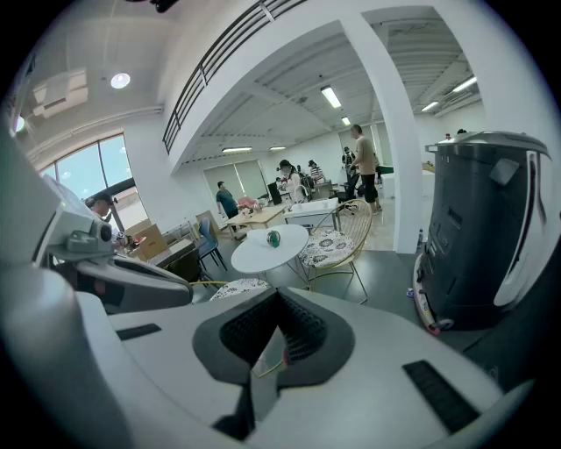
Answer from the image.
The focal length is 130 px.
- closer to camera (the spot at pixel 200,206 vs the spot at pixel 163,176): The spot at pixel 163,176
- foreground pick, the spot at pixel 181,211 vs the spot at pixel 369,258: The spot at pixel 369,258
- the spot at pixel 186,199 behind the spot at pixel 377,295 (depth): 291 centimeters
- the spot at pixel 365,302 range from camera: 87 centimeters
